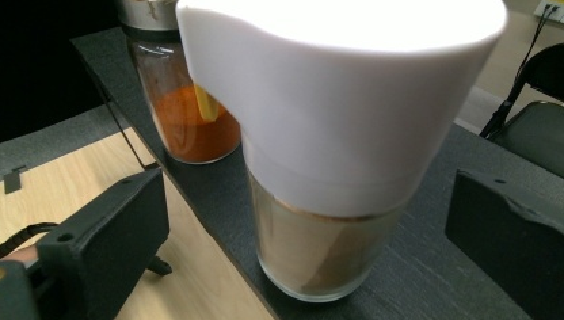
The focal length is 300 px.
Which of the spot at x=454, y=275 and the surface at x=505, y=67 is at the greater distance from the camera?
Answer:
surface at x=505, y=67
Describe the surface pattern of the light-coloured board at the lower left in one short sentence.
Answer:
It has a pale wood-grain look.
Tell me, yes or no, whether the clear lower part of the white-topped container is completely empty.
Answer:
No, there's something inside.
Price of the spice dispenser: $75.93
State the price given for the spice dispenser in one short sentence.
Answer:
The spice dispenser's price is $75.93.
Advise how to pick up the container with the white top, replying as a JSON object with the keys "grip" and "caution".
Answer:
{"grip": "Close the jaws gently around opposite sides of the body and keep it upright while lifting.", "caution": "Avoid squeezing hard or tilting it, since the clear lower part may be breakable and the contents could spill."}
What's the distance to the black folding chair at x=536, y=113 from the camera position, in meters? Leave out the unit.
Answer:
1.43
